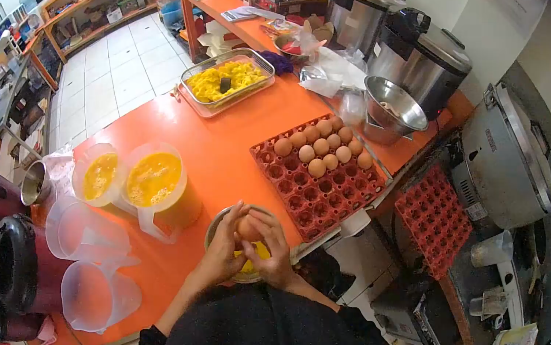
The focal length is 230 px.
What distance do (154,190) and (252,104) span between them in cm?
44.4

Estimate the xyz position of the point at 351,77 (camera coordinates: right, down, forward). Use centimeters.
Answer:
(28.5, -35.0, 74.6)

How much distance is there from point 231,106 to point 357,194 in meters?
0.47

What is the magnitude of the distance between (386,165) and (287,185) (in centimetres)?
38.5

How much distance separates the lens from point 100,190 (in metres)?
0.35

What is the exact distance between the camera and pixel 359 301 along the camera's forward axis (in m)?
1.30

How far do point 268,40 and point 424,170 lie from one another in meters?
0.87

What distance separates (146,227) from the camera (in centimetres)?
31.7

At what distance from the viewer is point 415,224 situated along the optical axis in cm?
56.4

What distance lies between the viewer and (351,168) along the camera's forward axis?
596 mm

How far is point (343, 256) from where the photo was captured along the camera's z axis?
1338 mm

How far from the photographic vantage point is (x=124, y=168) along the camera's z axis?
37.7 centimetres

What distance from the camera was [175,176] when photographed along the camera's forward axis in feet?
1.26

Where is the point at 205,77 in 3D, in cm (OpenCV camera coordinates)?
(-23.4, -33.0, 70.0)

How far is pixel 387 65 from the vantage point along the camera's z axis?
26.97 inches

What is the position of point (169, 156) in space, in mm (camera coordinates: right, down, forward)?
(-204, -32, 401)

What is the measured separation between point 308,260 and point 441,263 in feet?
2.79
